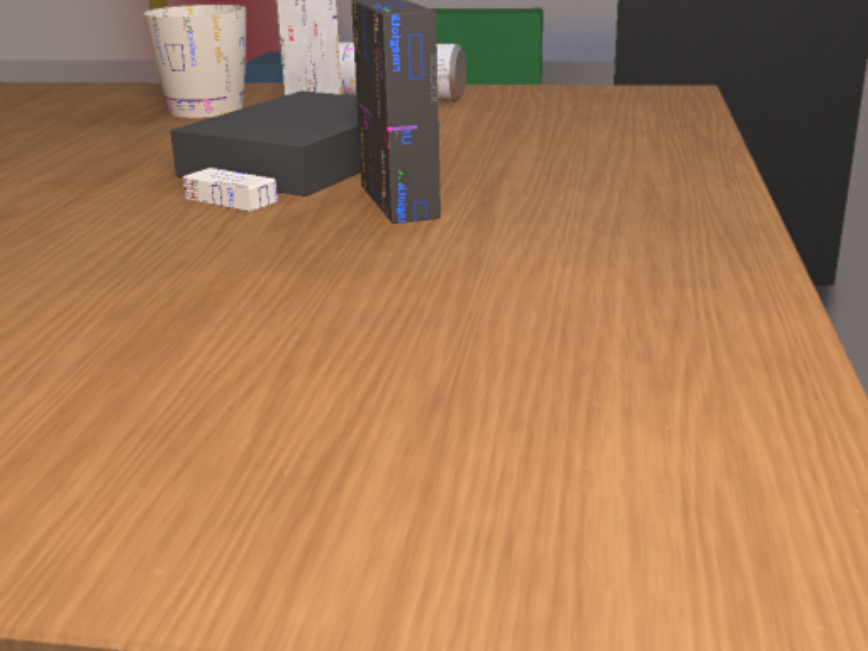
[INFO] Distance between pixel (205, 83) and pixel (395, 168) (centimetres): 37.7
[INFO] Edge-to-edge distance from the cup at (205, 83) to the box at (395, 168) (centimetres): 28.2
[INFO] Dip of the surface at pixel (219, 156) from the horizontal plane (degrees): 90
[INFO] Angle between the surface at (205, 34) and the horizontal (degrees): 85
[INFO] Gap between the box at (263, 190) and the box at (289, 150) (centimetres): 1.4
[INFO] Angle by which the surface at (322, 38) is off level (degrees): 90
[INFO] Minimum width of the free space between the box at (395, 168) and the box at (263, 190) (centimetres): 6.1
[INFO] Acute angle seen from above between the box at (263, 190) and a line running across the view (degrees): 33
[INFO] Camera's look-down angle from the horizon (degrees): 24
